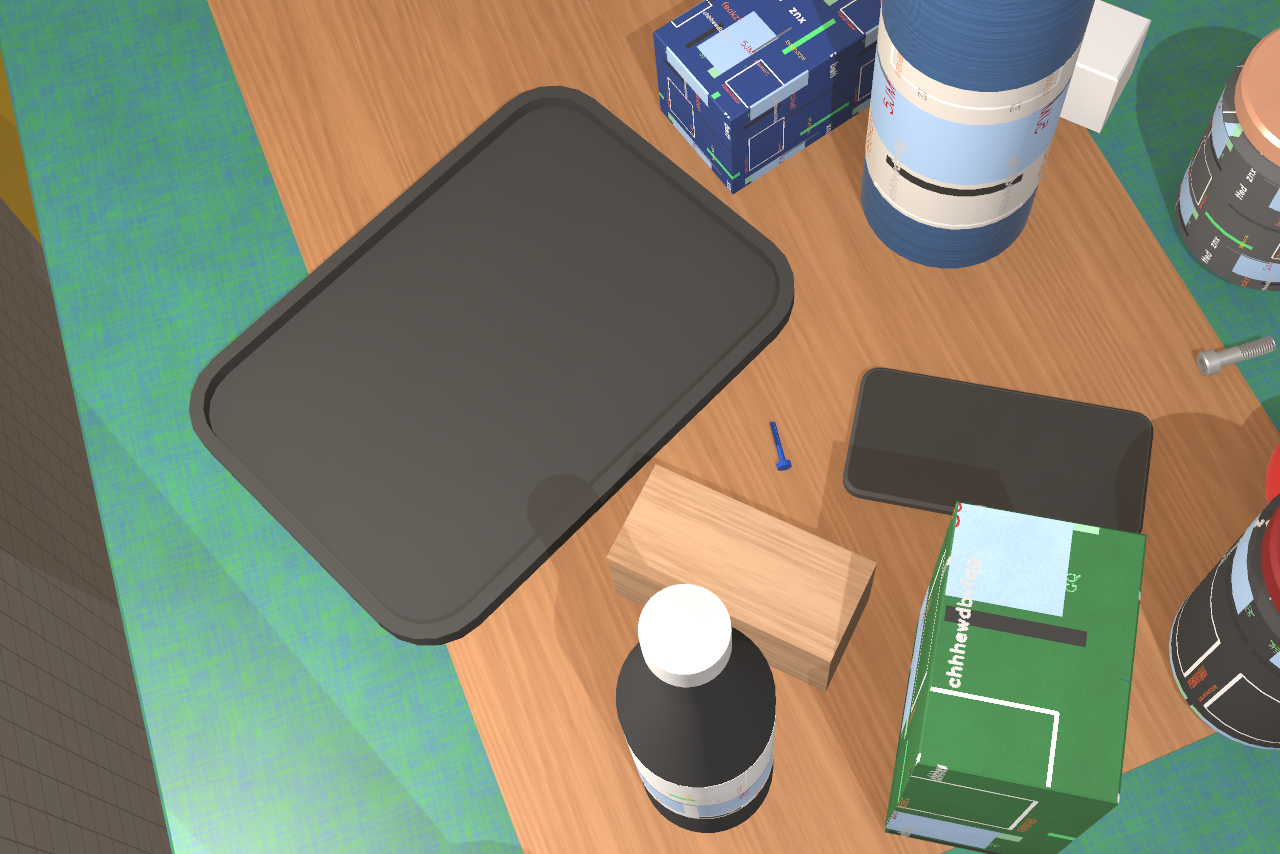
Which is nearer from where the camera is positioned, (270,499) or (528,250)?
(270,499)

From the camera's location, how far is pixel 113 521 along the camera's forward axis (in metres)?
0.789

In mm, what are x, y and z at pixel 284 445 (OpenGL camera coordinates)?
(-178, -9, -792)

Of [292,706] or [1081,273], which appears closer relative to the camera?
[292,706]

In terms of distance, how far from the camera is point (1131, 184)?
2.698ft

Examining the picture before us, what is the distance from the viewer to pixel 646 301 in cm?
80.9

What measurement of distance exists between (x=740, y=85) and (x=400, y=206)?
19.0 cm

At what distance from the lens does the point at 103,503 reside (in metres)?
0.793

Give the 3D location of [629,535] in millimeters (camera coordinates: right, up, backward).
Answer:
(-5, -48, -706)

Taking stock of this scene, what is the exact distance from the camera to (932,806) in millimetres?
621

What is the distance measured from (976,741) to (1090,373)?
11.15 inches

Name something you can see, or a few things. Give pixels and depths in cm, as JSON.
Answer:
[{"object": "bottle", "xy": [698, 711], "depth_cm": 54.6}, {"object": "bolt", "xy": [783, 461], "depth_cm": 76.6}]

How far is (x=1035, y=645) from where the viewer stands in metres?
0.567

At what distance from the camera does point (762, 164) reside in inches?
32.51

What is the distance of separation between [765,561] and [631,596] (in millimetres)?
78

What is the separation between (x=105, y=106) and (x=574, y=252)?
0.942ft

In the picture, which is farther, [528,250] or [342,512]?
[528,250]

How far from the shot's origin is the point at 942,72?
66.2cm
